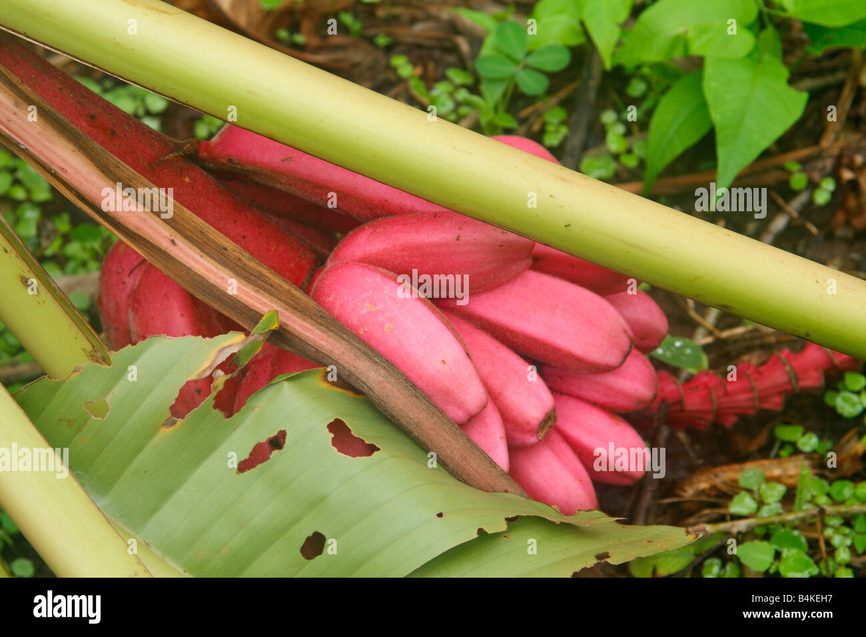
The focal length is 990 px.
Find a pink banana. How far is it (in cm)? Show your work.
Location: (308, 175)
Endpoints: (202, 142), (442, 212)
Apparent size = sqrt((442 - 202)^2 + (212 - 142)^2) = 250 px
True size: about 10.0 cm
Distance from the camera = focal length * true size / apparent size = 990 * 10.0 / 250 = 39.6 cm
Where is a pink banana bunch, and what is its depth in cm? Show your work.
Location: (479, 320)
Endpoints: (222, 130), (641, 446)
Apparent size = sqrt((641 - 222)^2 + (446 - 130)^2) = 525 px
True size: about 21.0 cm
Distance from the camera = focal length * true size / apparent size = 990 * 21.0 / 525 = 39.6 cm
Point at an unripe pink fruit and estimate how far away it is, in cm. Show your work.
Location: (439, 248)
Endpoints: (342, 240), (531, 259)
Apparent size = sqrt((531 - 342)^2 + (259 - 240)^2) = 190 px
True size: about 7.4 cm
Distance from the camera = focal length * true size / apparent size = 990 * 7.4 / 190 = 38.6 cm
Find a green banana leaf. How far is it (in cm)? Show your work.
Location: (295, 478)
Endpoints: (25, 411), (685, 541)
Apparent size = sqrt((685 - 25)^2 + (541 - 411)^2) = 673 px
True size: about 23.4 cm
Distance from the camera = focal length * true size / apparent size = 990 * 23.4 / 673 = 34.4 cm
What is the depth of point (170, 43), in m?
0.329
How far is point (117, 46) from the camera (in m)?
0.329
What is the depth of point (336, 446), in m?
0.345
